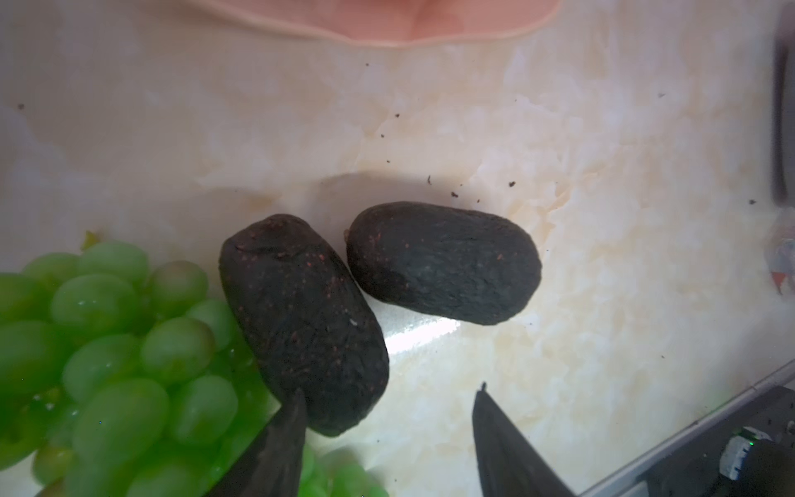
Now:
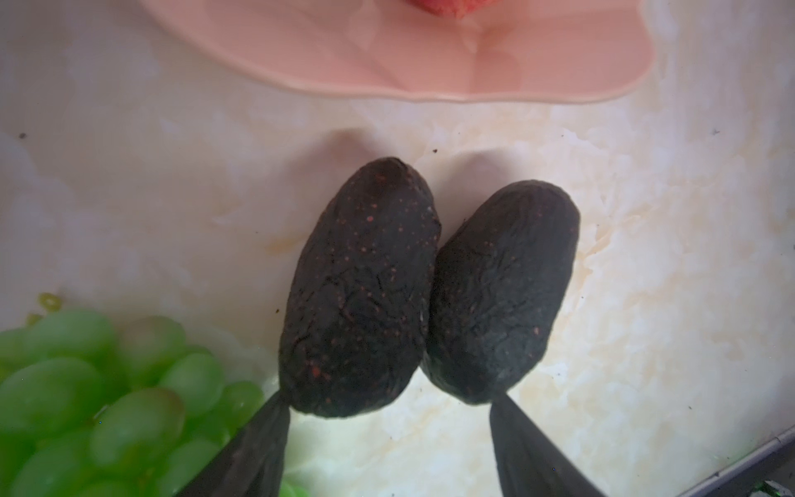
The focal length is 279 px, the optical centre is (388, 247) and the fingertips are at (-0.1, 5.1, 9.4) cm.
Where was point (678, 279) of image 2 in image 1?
[638, 233]
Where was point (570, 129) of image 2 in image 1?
[523, 94]
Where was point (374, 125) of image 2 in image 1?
[338, 92]
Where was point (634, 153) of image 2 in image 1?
[584, 116]
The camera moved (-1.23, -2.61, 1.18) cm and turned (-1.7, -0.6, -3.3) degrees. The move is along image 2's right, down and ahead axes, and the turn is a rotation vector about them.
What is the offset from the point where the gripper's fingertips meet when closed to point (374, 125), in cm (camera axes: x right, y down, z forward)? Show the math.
In image 1: (338, 92)
Lens distortion: small
With the camera's turn undone = (338, 92) rotated by (1.7, 0.6, 3.3) degrees = (350, 79)
Parallax in y = 79 − 125 = -46 px
Pixels from centre = 79 − 247 = -168 px
Depth = (focal length × move down − pixels from centre × move ahead) ÷ parallax = (279 × (-2.61) − (-168) × 1.18) ÷ (-46) = (-728.19 − (-198.24)) ÷ (-46) = -529.95 ÷ (-46) = 11.5 cm
Right of the camera ≈ -0.6 cm
Down from the camera ≈ -4.7 cm
Offset = (right, down, depth) − fingertips = (-0.6, -4.7, 11.5) − (-0.1, 5.1, 9.4) = (-0.5, -9.8, 2.1) cm
Would the fingertips close on that exact spot? no
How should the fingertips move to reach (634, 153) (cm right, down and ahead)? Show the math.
In image 1: (584, 116)
Lens distortion: small
With the camera's turn undone = (584, 116) rotated by (1.7, 0.6, 3.3) degrees = (599, 117)
Parallax in y = 117 − 153 = -36 px
Pixels from centre = 117 − 247 = -130 px
Depth = (focal length × move down − pixels from centre × move ahead) ÷ parallax = (279 × (-2.61) − (-130) × 1.18) ÷ (-36) = (-728.19 − (-153.4)) ÷ (-36) = -574.79 ÷ (-36) = 16.0 cm
Right of the camera ≈ 14.2 cm
Down from the camera ≈ -5.1 cm
Offset = (right, down, depth) − fingertips = (14.2, -5.1, 16.0) − (-0.1, 5.1, 9.4) = (14.3, -10.2, 6.6) cm
Would the fingertips close on that exact spot? no
